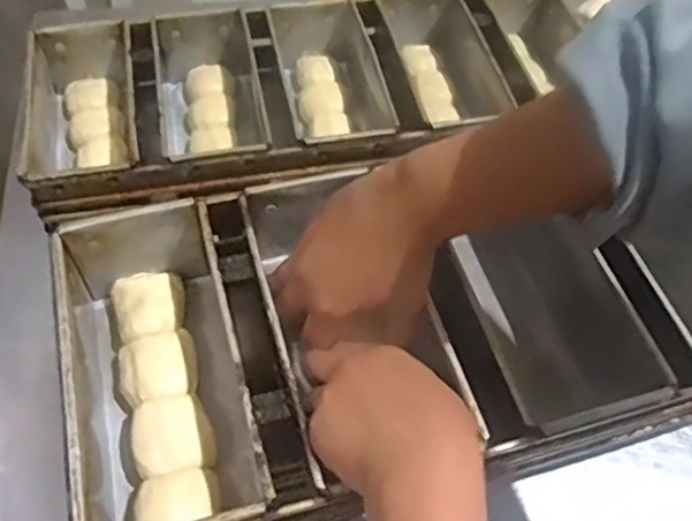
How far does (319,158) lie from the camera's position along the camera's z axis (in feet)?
2.037

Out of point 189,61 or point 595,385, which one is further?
point 189,61

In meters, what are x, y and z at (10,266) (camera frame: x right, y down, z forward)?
(-0.315, 0.006, 0.608)

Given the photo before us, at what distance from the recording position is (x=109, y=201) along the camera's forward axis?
58.8cm

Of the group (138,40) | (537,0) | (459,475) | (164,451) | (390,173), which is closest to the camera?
(459,475)

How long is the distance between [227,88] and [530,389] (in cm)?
45.0

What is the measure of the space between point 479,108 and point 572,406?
377 millimetres

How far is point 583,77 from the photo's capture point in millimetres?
276

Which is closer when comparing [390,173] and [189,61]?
[390,173]

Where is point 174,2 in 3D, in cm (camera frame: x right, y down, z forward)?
(-31.2, -46.8, 116.7)

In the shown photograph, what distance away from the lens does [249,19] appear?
0.698 metres

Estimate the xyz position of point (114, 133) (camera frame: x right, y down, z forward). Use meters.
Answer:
(-0.240, -0.132, 0.668)

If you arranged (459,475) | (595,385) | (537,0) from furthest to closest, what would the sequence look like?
(537,0) → (595,385) → (459,475)

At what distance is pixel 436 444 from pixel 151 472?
189 mm

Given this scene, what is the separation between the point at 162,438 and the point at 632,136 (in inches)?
12.41

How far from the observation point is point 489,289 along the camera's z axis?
0.520m

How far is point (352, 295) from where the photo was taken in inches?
15.44

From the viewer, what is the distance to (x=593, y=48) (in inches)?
11.01

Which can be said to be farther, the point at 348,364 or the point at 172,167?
the point at 172,167

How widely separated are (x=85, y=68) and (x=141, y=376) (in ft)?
1.435

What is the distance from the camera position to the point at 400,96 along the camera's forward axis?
2.495 ft

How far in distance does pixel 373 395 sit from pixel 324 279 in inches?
3.38

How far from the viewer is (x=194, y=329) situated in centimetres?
49.7
